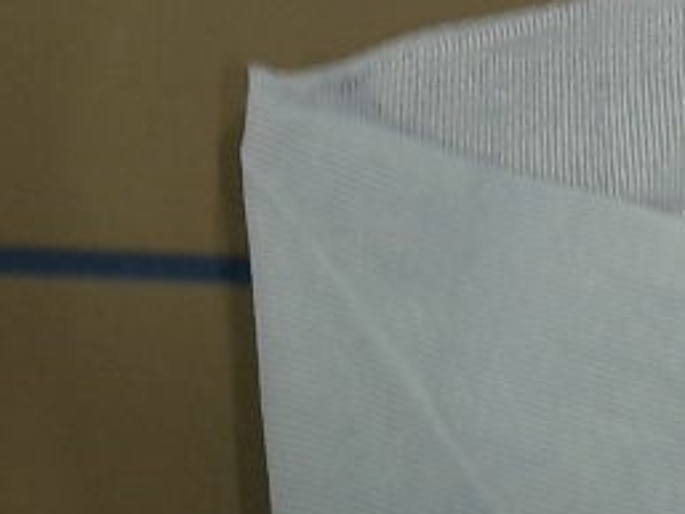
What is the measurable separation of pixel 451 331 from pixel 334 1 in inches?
5.26

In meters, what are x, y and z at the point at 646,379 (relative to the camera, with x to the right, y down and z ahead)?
(0.099, 0.040, 0.397)

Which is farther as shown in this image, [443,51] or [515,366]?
[443,51]

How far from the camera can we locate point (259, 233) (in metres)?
0.43

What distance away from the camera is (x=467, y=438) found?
0.39 metres

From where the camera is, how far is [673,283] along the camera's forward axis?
0.41 m

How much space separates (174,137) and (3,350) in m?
0.09

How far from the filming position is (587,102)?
0.44m

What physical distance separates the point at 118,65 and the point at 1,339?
10.4 cm

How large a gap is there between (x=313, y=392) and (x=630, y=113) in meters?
0.15

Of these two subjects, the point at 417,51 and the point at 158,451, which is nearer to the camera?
the point at 158,451

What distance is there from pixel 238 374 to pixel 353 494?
0.06 meters

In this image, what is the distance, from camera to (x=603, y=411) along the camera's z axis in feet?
1.29

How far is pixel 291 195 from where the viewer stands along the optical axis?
42.9cm

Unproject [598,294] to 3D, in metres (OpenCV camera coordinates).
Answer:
(0.085, 0.012, 0.408)

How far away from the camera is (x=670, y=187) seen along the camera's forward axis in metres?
0.43

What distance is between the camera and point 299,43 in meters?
0.45

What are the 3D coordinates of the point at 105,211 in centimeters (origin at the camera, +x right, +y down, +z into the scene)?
(-8.0, -1.5, 43.9)

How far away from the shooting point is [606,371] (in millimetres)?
398

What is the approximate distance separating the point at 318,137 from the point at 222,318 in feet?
0.23
